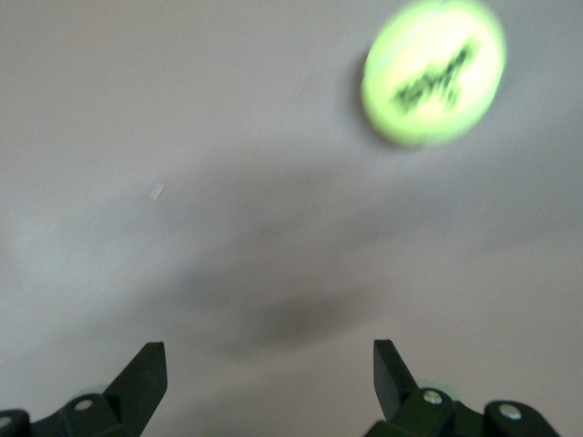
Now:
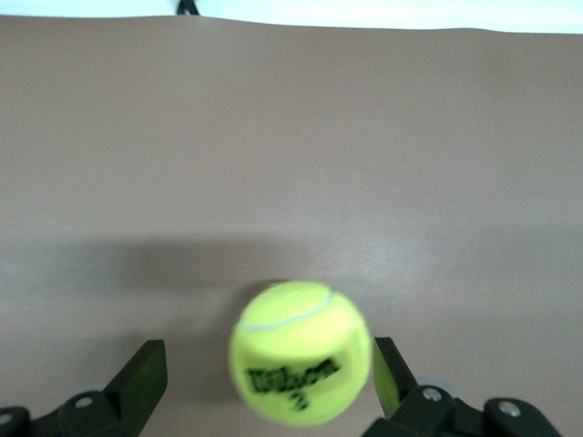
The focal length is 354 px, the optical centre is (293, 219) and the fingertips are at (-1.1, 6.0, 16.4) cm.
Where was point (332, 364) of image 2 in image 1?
[469, 52]
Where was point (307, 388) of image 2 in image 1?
[453, 82]
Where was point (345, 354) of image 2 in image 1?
[475, 40]
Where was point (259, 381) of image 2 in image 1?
[405, 99]
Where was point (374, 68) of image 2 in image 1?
out of view
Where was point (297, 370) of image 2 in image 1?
[438, 70]
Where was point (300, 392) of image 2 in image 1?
[447, 89]
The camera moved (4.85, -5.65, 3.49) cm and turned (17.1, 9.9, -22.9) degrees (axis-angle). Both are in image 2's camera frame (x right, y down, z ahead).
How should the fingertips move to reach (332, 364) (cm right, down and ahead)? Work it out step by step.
In image 1: (469, 52)
Lens distortion: small
Without the rotation = (469, 52) rotated by (-17.1, -9.9, 22.9) degrees = (415, 231)
Disparity in y = 231 - 364 = -133 px
Pixels from centre = 231 - 219 = 12 px
Depth = (focal length × move down - pixels from centre × move ahead) / disparity = (354 × (-5.65) - 12 × 3.49) / (-133) = (-2000.1 - 41.88) / (-133) = -2041.98 / (-133) = 15.4 cm
Right of the camera = (x - centre x) × depth / focal length = (332 - 293) × 15.4 / 354 = 1.7 cm
Down from the camera = (y - centre y) × depth / focal length = (364 - 219) × 15.4 / 354 = 6.3 cm
Offset = (right, down, depth) - fingertips = (1.7, 6.3, 15.4) - (-1.1, 6.0, 16.4) = (2.8, 0.3, -1.0) cm
If I closed now, would that point be between the fingertips? maybe
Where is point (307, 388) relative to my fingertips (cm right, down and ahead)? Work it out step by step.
In image 1: (453, 82)
Lens distortion: small
Without the rotation = (453, 82) rotated by (-17.1, -9.9, 22.9) degrees = (396, 249)
Disparity in y = 249 - 388 = -139 px
Pixels from centre = 249 - 219 = 30 px
Depth = (focal length × move down - pixels from centre × move ahead) / disparity = (354 × (-5.65) - 30 × 3.49) / (-139) = (-2000.1 - 104.7) / (-139) = -2104.8 / (-139) = 15.1 cm
Right of the camera = (x - centre x) × depth / focal length = (307 - 293) × 15.1 / 354 = 0.6 cm
Down from the camera = (y - centre y) × depth / focal length = (388 - 219) × 15.1 / 354 = 7.2 cm
Offset = (right, down, depth) - fingertips = (0.6, 7.2, 15.1) - (-1.1, 6.0, 16.4) = (1.7, 1.2, -1.3) cm
If I closed now, would that point be between the fingertips? maybe
